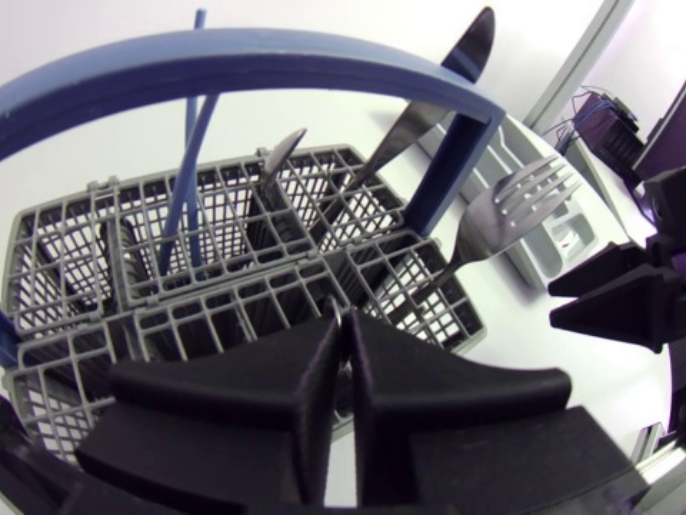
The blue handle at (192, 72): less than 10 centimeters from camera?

yes

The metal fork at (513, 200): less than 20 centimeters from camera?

yes

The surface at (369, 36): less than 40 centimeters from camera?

no

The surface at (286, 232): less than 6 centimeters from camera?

no

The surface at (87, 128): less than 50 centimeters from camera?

yes

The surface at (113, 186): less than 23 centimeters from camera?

yes

